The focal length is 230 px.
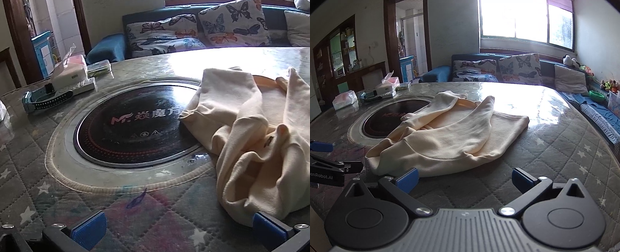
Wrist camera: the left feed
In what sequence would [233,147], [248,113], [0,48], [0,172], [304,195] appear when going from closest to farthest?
[304,195] < [233,147] < [248,113] < [0,172] < [0,48]

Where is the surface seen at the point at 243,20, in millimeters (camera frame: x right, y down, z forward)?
(745, -966, 1758)

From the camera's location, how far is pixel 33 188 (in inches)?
10.09

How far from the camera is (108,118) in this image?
0.377 m

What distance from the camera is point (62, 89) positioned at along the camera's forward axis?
1.636ft

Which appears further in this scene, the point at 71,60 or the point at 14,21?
the point at 14,21

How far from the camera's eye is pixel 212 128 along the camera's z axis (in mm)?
275

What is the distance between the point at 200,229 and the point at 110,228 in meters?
0.083

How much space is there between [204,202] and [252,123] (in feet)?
0.304

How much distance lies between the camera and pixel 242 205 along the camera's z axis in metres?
0.157

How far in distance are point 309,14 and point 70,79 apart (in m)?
2.317

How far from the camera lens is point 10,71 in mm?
2108

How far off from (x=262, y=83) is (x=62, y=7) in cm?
443.0

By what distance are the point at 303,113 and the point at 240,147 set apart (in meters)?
0.158

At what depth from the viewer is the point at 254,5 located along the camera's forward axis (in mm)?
1717

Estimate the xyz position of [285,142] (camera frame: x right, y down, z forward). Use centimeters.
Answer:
(11.9, 1.2, 18.5)

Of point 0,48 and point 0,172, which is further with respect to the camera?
point 0,48

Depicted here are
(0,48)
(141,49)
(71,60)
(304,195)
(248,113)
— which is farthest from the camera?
(0,48)

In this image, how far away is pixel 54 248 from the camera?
76 millimetres

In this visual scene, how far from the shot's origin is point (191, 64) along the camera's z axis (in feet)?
1.725

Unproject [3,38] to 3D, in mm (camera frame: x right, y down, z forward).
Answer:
(-1648, -999, 1936)

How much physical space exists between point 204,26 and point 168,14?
1.111 ft

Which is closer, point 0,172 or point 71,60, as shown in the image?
point 0,172
